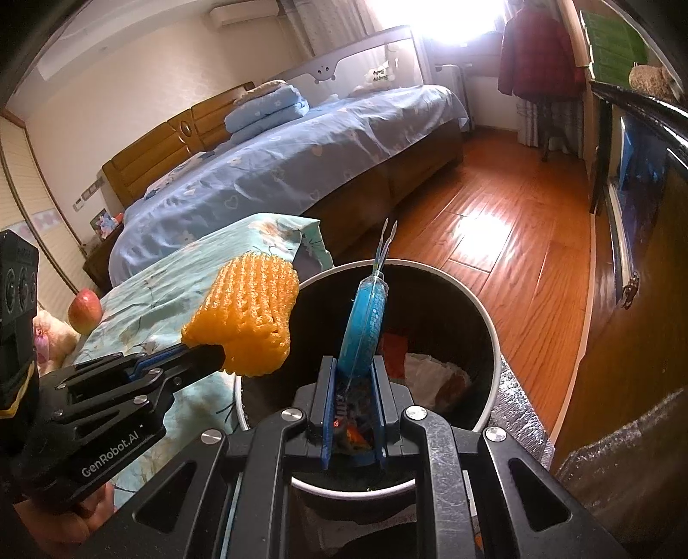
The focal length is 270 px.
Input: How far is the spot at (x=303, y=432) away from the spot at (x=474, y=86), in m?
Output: 2.45 m
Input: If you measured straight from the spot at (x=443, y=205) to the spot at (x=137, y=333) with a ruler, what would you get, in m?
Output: 1.16 m
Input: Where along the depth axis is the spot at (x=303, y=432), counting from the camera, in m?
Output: 0.07 m
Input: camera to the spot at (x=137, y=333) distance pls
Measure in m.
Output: 0.26 m
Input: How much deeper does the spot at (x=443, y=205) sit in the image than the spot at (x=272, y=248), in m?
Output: 0.75 m
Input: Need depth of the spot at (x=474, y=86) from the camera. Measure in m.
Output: 1.46 m
